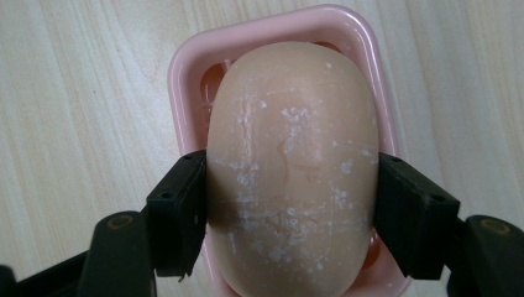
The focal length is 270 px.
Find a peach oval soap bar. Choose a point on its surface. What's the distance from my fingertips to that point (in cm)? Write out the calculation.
Where the fingertips would meet: pixel (282, 164), depth ~ 11.2 cm
Peach oval soap bar: pixel (293, 136), depth ~ 7.1 cm
Forward = object depth - fingertip depth = 7.1 - 11.2 = -4.1 cm
Right of the fingertips ~ 0.0 cm
Down from the fingertips ~ -1.0 cm
Total distance = sqrt(forward**2 + right**2 + down**2) = sqrt((-4.1)**2 + 0.0**2 + (-1.0)**2) = 4.2 cm
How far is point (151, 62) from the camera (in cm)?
14.2
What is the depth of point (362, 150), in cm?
7.4
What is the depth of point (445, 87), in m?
0.13
